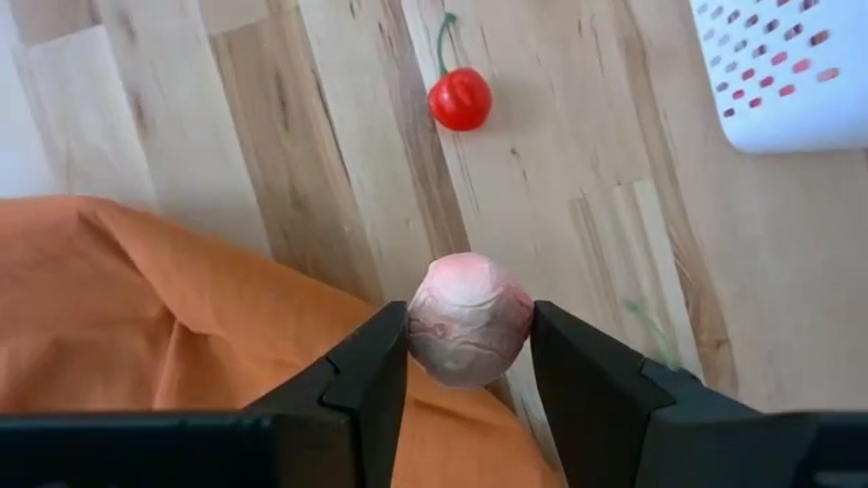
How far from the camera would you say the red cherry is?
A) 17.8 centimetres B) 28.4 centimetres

A) 17.8 centimetres

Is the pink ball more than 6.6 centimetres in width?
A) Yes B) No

B) No

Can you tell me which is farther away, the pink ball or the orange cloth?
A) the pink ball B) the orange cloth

B) the orange cloth

